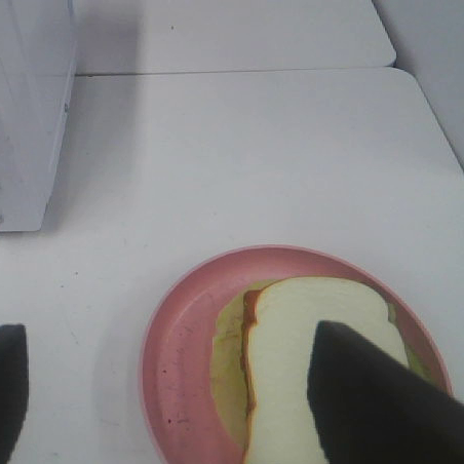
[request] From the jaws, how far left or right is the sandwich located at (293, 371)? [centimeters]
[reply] 8.3 centimeters to the right
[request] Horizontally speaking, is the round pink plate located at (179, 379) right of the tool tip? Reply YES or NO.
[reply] YES
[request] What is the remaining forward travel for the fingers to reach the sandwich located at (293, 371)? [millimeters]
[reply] ~171 millimeters
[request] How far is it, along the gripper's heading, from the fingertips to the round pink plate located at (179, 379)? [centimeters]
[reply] ~21.0 centimeters
